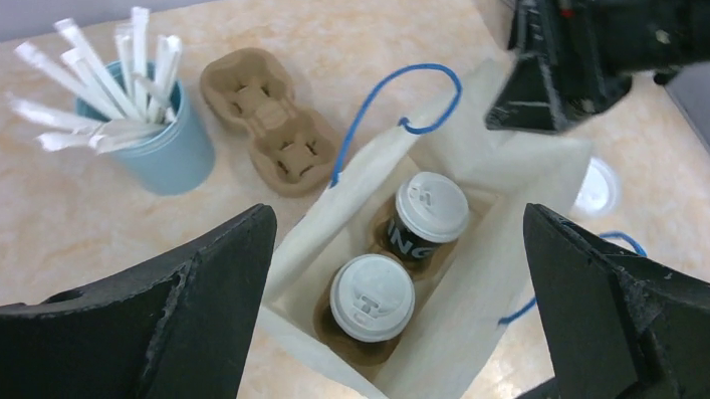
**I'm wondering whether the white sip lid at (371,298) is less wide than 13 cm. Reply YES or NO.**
YES

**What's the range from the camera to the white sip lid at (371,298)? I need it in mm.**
451 mm

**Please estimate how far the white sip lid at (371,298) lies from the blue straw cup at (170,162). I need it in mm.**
271 mm

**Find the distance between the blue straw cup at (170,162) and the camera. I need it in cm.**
48.6 cm

